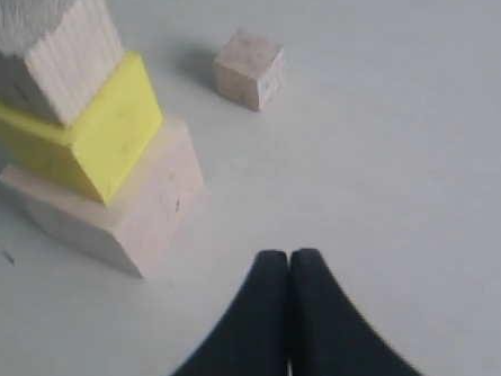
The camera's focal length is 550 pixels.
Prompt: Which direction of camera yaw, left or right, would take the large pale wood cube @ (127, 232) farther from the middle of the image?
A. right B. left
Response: A

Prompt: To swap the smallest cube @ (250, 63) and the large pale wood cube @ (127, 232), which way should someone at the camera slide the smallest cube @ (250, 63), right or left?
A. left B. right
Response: A

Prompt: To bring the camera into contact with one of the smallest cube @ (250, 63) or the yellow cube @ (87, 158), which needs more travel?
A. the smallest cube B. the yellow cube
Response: A

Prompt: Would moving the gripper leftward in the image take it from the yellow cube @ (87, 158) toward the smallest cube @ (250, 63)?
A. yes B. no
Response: B

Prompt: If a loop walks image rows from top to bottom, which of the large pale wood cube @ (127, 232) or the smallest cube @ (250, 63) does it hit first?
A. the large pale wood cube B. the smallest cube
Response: B

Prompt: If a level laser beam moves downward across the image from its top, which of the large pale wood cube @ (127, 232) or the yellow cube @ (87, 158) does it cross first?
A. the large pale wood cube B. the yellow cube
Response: B

